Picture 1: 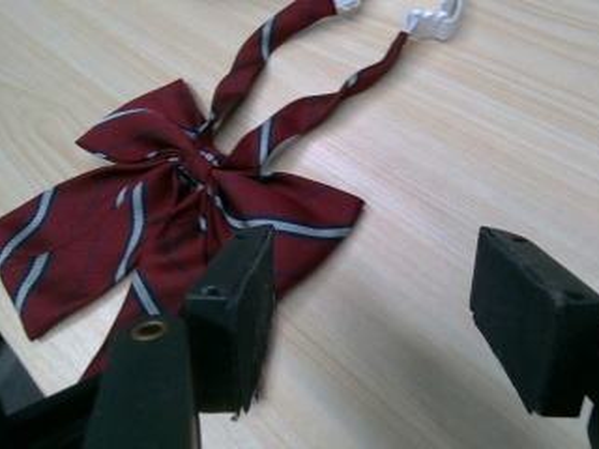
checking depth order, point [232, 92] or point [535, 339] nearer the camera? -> point [535, 339]
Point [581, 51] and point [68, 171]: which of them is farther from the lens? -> point [68, 171]
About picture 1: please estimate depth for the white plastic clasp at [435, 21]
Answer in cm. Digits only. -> 19.5
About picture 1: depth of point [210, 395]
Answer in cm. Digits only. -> 7.4
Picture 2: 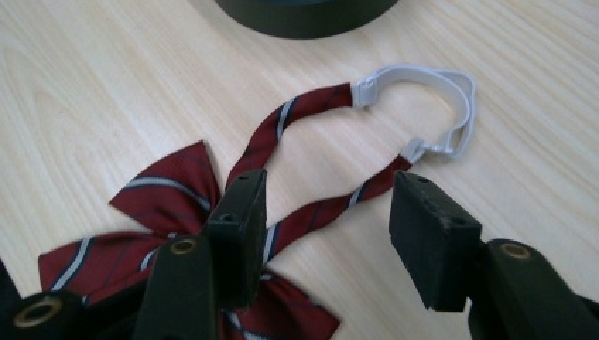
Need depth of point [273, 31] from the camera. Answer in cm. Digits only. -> 18.6
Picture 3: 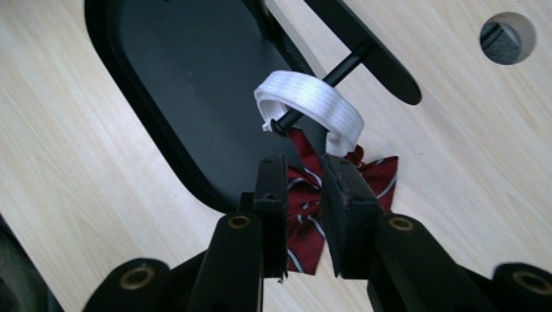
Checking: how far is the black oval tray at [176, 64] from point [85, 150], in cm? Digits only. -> 13.4
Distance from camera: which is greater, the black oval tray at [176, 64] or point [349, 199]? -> black oval tray at [176, 64]
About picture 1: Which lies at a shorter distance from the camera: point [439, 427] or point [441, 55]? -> point [439, 427]
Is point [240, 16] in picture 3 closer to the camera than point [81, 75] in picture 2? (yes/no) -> No
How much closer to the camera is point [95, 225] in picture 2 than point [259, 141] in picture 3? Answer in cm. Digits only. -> 10.3
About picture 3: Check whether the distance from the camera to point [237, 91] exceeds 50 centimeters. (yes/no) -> No
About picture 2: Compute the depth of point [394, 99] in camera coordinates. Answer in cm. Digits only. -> 17.5
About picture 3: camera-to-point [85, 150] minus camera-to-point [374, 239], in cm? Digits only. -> 22.8
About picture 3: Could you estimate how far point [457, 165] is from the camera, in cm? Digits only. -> 26.6
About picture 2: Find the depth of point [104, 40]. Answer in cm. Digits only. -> 20.3
